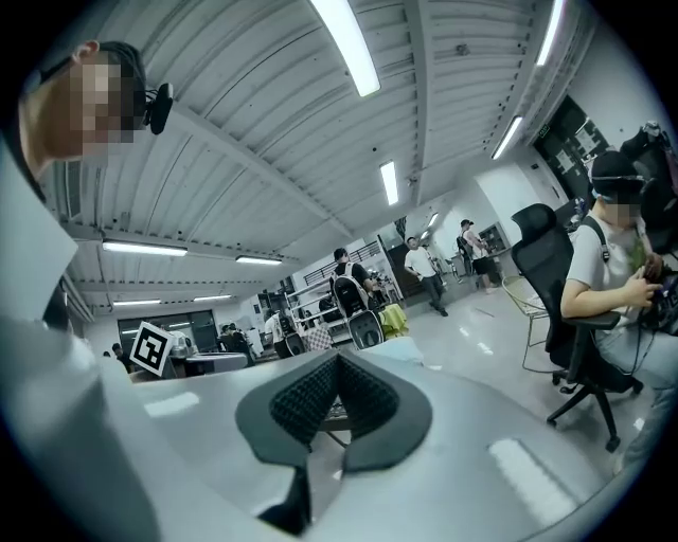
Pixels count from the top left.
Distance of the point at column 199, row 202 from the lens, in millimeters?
1602
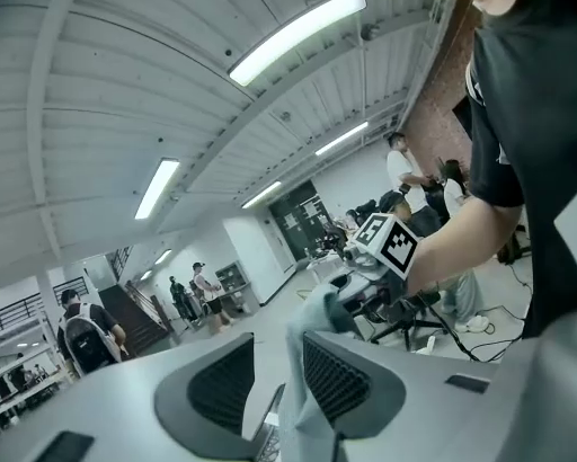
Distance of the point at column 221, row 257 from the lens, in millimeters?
4068
